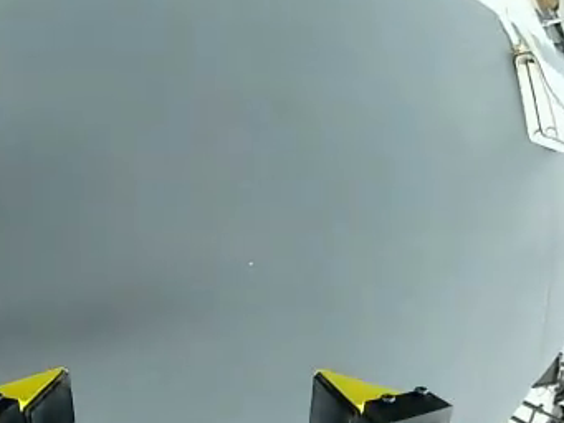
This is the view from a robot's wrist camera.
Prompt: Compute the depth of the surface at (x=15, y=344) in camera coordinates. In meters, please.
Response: Maybe 0.156 m.

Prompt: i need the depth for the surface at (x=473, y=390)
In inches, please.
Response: It's about 15.0 in away.

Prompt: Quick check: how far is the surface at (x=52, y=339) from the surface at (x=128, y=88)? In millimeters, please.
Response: About 164 mm apart.

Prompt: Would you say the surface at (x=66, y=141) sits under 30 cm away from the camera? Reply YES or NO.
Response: YES

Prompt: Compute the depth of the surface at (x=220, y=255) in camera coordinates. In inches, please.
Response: It's about 8.6 in away.

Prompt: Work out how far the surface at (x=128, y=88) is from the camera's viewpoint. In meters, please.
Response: It's about 0.192 m away.

